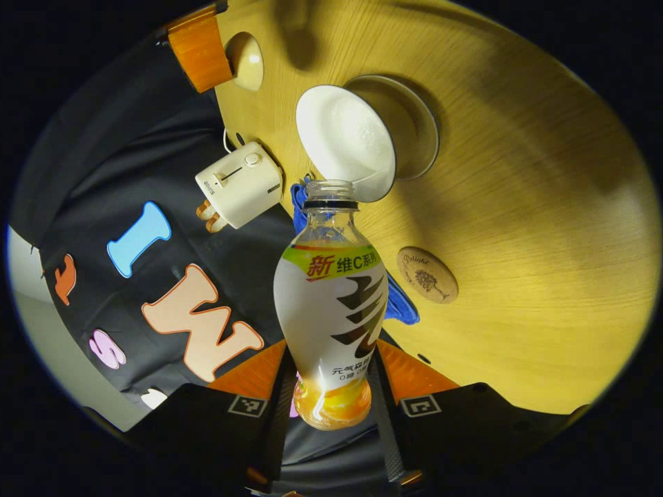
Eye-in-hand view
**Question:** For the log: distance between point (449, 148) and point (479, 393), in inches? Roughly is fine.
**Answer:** 6 inches

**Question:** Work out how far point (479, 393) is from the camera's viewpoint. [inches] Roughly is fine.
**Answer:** 2 inches

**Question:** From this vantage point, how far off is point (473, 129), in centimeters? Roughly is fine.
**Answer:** 10 centimeters

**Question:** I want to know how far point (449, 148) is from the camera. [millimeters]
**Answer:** 123 millimeters

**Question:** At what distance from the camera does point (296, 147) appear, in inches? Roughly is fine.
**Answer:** 12 inches

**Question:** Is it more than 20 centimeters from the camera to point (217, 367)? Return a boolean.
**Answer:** true

